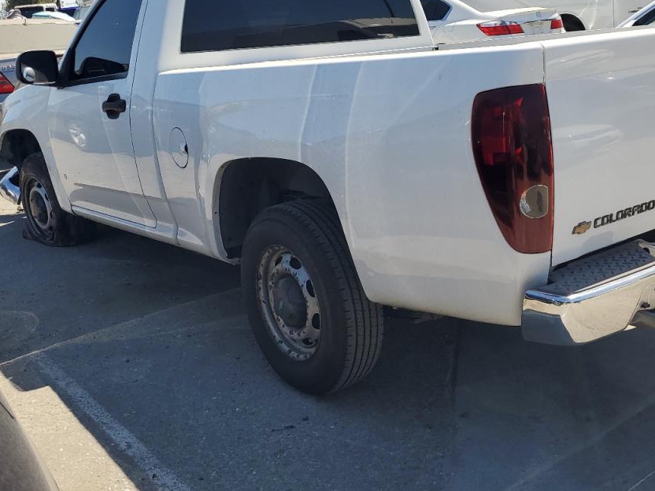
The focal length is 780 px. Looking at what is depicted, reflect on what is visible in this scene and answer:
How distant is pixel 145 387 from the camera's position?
386 cm

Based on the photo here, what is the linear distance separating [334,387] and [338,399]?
20cm

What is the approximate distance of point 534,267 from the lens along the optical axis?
8.27ft

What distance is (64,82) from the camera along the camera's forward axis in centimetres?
508

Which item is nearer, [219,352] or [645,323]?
[645,323]

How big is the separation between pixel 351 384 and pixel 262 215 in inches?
33.4

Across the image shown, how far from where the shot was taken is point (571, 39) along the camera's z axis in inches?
100

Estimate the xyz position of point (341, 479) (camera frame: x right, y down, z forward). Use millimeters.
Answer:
(55, 894, 3002)

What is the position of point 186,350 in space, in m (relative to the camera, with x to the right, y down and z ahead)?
(-0.75, 0.56, 4.23)

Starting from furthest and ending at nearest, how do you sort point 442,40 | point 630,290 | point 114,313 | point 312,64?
point 442,40, point 114,313, point 312,64, point 630,290

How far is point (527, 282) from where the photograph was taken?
8.31ft

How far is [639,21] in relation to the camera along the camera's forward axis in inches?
253

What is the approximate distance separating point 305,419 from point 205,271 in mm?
2264

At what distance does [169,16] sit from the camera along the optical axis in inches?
163

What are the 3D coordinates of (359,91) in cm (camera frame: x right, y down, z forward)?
(12, -56, 279)

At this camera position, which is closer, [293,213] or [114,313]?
[293,213]

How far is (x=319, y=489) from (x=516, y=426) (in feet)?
2.92

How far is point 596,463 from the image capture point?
295 centimetres

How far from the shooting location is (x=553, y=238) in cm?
251

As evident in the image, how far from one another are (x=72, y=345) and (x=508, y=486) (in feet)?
8.60

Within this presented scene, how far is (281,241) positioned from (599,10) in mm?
13734

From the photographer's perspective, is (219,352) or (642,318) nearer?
(642,318)

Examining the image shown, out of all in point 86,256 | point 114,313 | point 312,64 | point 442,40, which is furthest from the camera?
point 442,40
